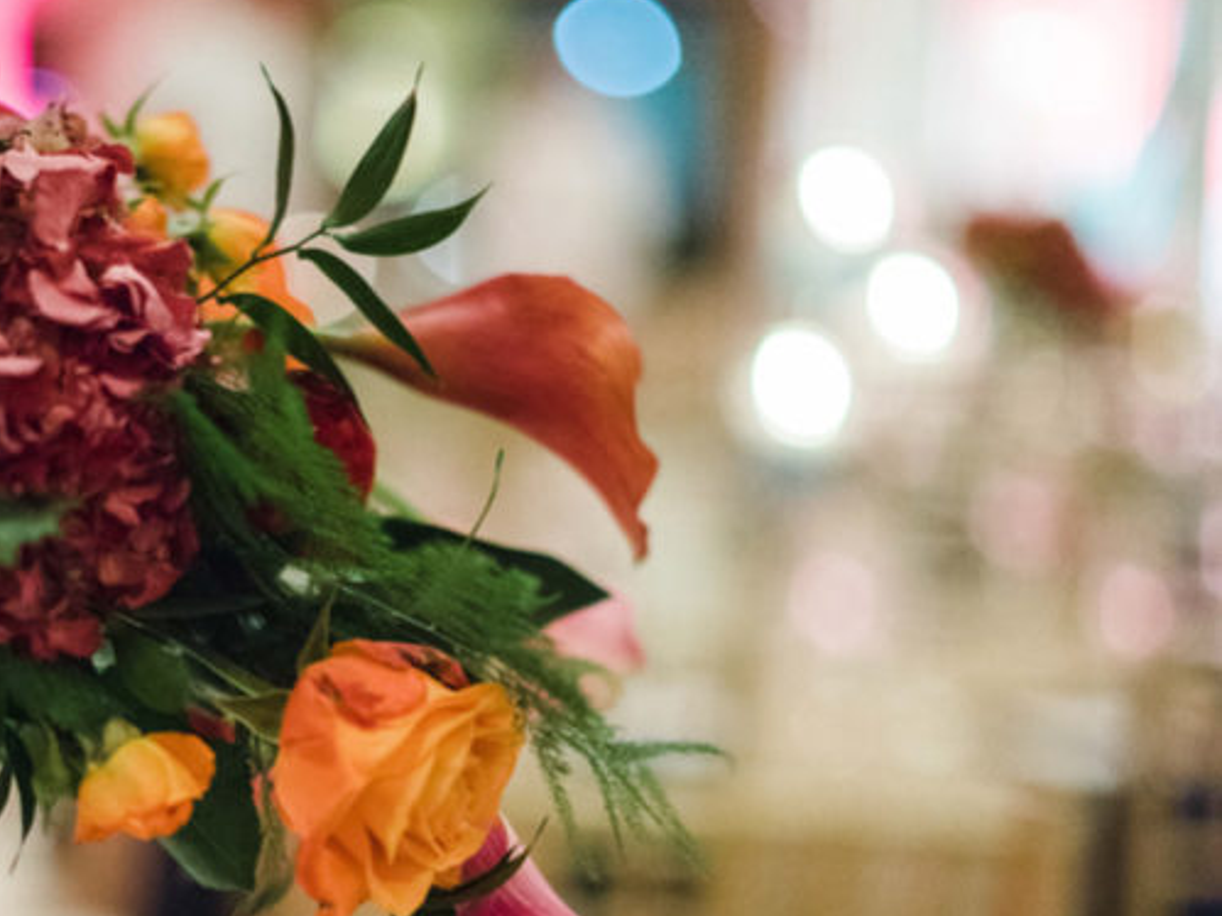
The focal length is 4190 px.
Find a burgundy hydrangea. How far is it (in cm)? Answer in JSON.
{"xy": [52, 375], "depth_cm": 94.2}
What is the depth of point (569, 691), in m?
1.008
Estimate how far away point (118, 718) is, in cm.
97.7
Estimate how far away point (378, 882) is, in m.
0.953
